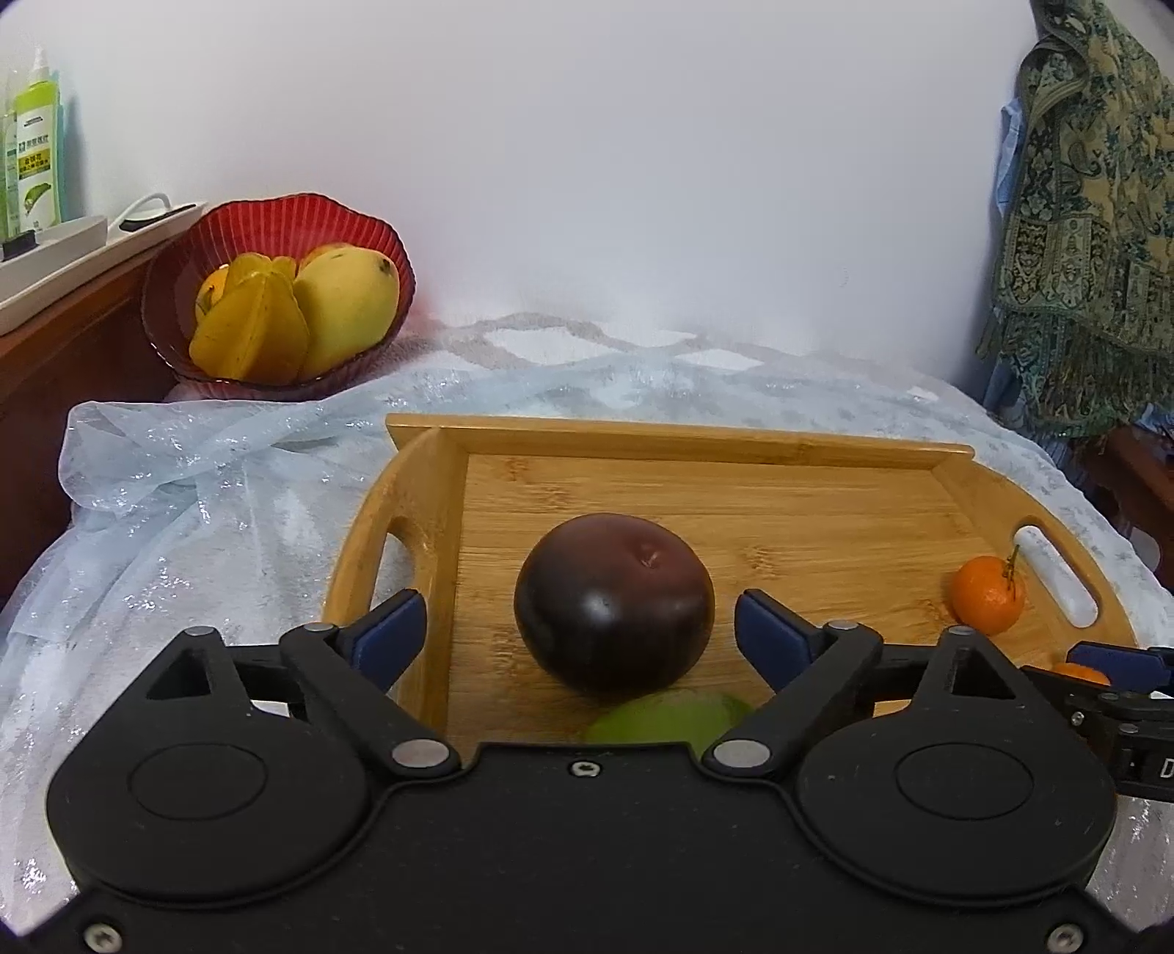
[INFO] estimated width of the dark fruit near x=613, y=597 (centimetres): 6.3
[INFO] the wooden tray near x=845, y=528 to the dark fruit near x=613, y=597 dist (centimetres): 16.7
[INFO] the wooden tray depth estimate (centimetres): 26.2
